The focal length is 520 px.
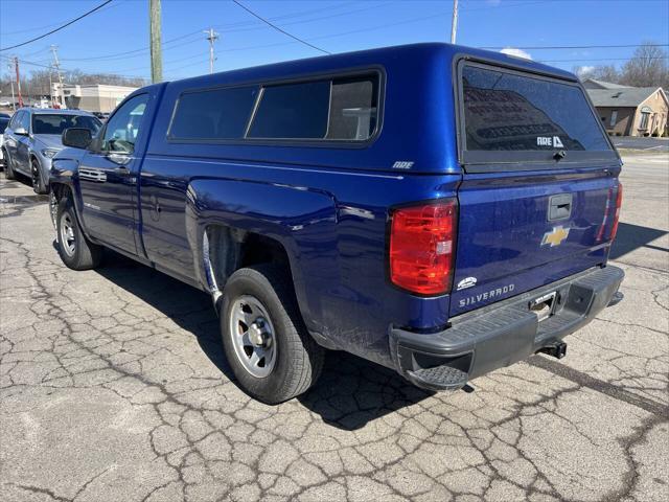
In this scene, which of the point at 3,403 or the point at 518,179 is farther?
the point at 3,403

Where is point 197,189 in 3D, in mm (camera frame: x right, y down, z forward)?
(-917, -408, 3492)

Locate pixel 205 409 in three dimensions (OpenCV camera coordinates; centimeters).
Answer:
(-79, 97, 321)

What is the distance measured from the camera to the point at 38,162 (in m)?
10.9

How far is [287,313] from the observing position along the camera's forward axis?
2984 millimetres

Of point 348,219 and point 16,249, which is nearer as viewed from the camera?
point 348,219

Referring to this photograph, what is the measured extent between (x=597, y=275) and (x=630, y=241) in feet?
17.6

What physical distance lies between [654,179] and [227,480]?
19.3m

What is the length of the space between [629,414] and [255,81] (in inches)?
124

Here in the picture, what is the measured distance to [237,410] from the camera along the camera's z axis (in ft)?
10.5

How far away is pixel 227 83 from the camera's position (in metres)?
3.60

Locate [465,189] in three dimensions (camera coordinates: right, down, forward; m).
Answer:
(0.58, -0.27, 2.33)

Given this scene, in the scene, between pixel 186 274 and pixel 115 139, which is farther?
pixel 115 139

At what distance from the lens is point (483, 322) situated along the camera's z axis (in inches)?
99.7

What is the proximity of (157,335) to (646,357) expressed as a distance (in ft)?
12.7

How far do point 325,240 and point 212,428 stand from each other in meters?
1.33

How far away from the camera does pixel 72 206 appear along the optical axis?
5695mm

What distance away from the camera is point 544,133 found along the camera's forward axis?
9.67ft

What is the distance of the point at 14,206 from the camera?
10.1m

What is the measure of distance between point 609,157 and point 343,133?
1.83 meters

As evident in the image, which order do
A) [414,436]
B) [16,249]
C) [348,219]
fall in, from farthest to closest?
[16,249] → [414,436] → [348,219]

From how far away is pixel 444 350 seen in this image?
7.50ft

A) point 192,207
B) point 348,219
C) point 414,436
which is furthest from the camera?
point 192,207
